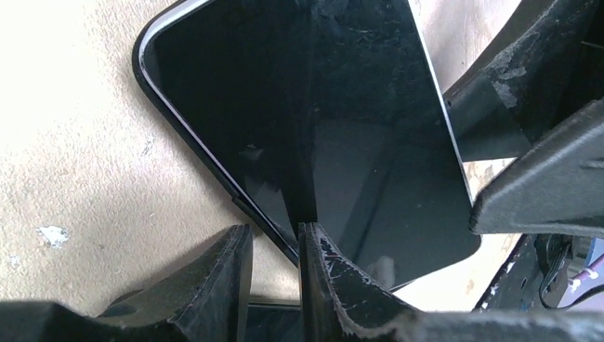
The distance from the camera to the point at column 86, row 61 is 10.9 cm.
Measured from the camera, the point at column 80, row 281 is 11.7 cm away.
Between the point at column 393, row 111 and the point at column 416, row 185, the distance is 3.2 cm.
The point at column 393, row 111 lies at roughly 13.5 cm from the camera.
Out of the point at column 248, row 119 and the point at column 416, row 185, closest to the camera is the point at column 248, row 119.
From where the picture was taken, the point at column 504, row 16 is about 25.7 cm away.
